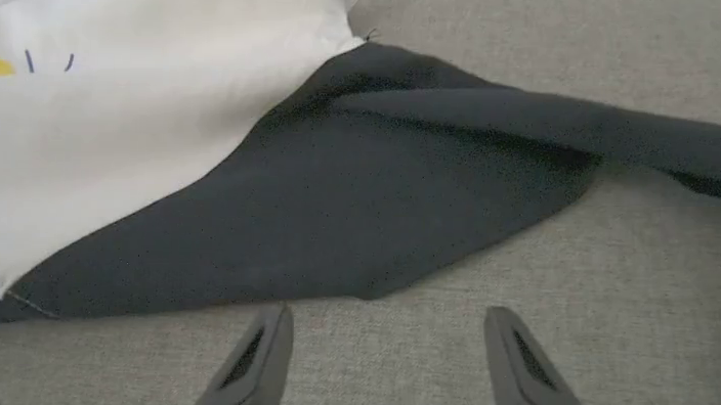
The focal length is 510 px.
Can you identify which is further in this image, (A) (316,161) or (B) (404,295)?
(A) (316,161)

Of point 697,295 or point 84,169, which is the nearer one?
point 697,295

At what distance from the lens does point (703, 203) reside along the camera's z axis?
0.186 m

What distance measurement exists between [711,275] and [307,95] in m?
0.169

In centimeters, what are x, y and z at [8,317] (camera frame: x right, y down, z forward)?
(-12.3, 4.0, 17.7)

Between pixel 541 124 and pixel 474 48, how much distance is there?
8.1cm

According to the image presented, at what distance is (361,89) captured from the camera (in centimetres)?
22.1

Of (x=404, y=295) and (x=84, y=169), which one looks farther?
(x=84, y=169)

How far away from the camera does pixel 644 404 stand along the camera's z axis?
145 millimetres

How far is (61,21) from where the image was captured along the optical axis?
0.815 ft

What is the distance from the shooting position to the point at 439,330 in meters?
0.165

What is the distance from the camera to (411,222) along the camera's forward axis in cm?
19.0

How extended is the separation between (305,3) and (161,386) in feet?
0.595

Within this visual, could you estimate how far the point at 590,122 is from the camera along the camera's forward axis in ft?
0.599

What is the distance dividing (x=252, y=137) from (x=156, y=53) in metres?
0.066

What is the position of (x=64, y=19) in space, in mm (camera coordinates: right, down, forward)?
(-138, -85, 249)

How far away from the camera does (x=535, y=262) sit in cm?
17.7
